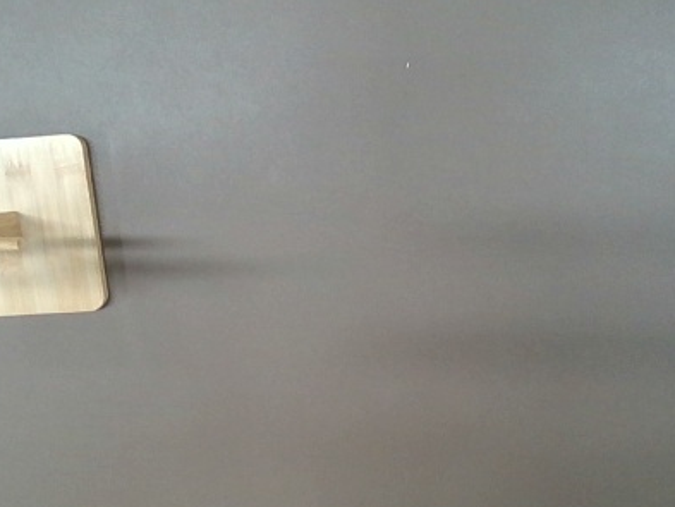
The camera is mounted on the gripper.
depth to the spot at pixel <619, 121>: 0.599 m
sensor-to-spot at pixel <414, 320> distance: 0.625 m
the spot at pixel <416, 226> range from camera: 0.612 m
